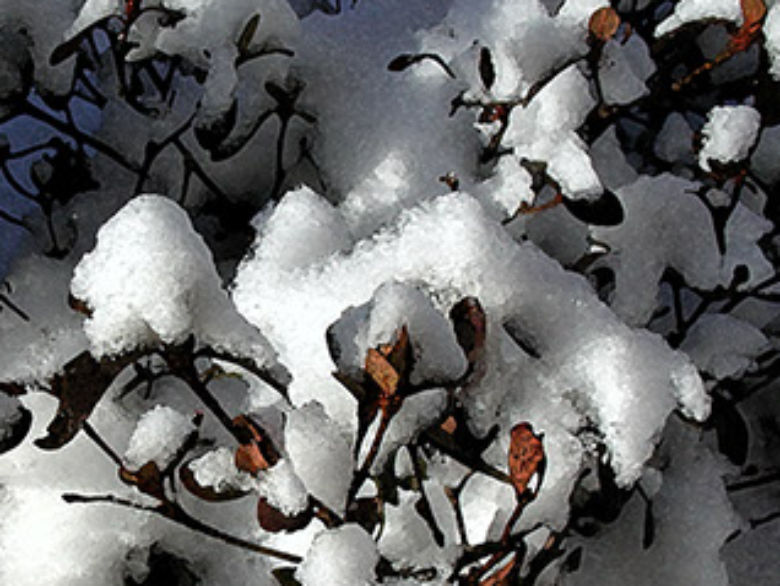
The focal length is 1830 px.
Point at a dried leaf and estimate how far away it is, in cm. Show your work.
Location: (82, 393)
Endpoints: (40, 447), (133, 351)
Apparent size = √((133 − 40)² + (447 − 351)²) = 134 px
Physical size ≈ 4.5 cm
Distance from the camera = focal length × physical size ÷ apparent size = 1830 × 4.5 ÷ 134 = 61.5 cm
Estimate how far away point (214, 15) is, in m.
0.747
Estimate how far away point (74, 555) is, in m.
0.743
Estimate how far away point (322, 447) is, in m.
0.636
